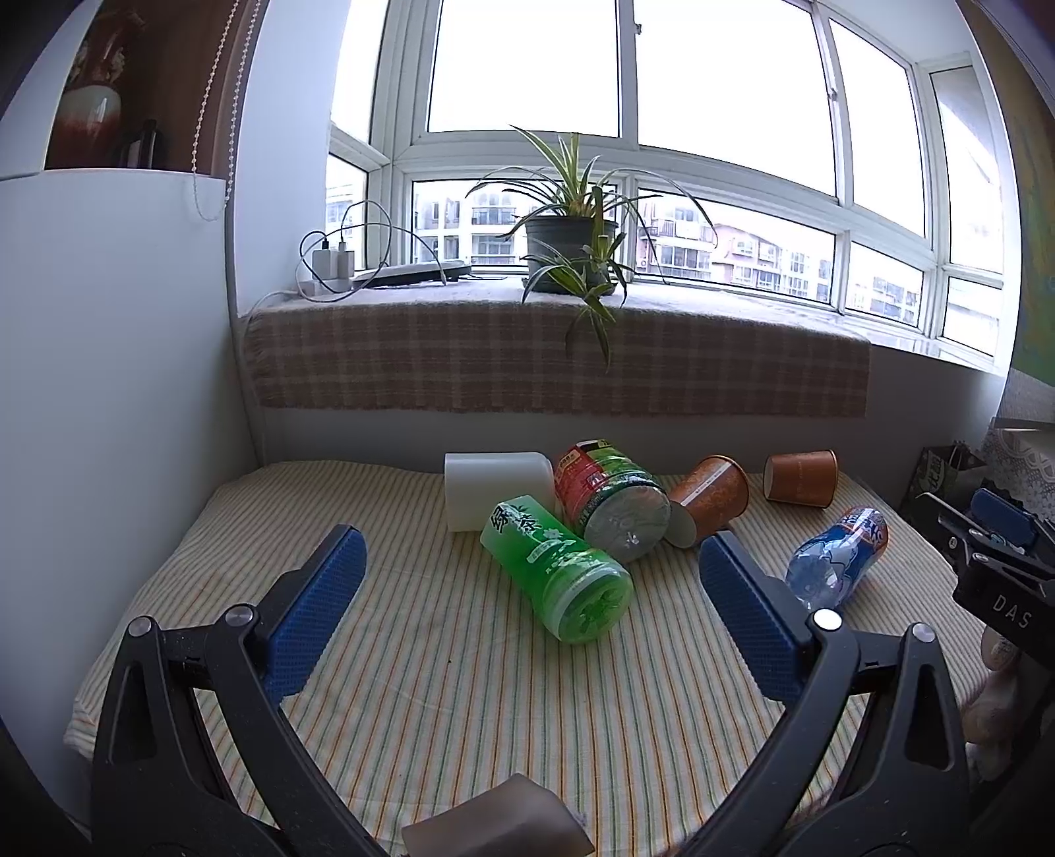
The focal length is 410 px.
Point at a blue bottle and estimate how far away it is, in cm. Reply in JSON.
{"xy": [838, 554], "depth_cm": 23.2}
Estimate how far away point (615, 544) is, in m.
0.317
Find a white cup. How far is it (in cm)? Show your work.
Pixel: (496, 487)
Edge pixels: (443, 493), (554, 491)
Size in the image = √((554 - 443)² + (493 - 491)²) = 111 px
Actual size ≈ 9.4 cm
Distance = focal length × actual size / size in the image = 410 × 9.4 / 111 = 34.7 cm
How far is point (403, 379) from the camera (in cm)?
46.7
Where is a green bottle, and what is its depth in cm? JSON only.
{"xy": [558, 571], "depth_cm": 24.3}
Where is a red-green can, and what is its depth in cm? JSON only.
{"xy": [610, 502], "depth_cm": 30.0}
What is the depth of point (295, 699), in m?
0.180
